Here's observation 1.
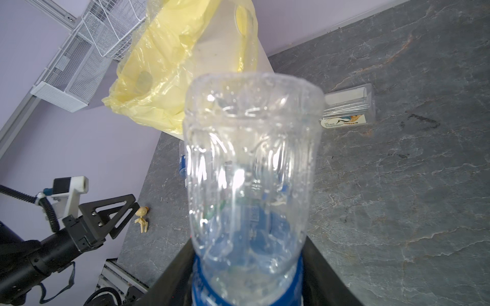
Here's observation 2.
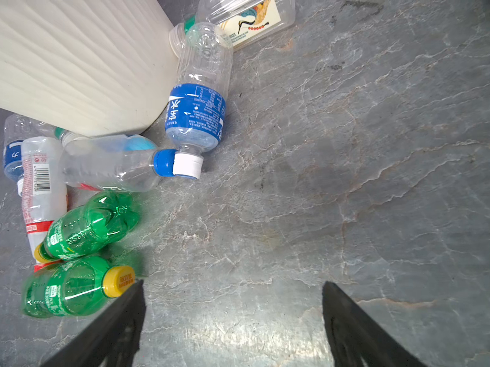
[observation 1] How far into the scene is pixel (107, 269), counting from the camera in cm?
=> Around 64.1 centimeters.
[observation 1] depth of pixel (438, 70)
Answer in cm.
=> Around 31.1 centimeters.
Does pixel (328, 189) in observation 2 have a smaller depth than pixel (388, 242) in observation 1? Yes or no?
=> Yes.
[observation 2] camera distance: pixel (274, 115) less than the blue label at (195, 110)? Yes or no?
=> No.
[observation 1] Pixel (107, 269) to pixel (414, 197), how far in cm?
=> Around 94.0 centimeters.
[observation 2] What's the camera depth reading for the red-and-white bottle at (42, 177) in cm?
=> Around 30.4 centimeters.
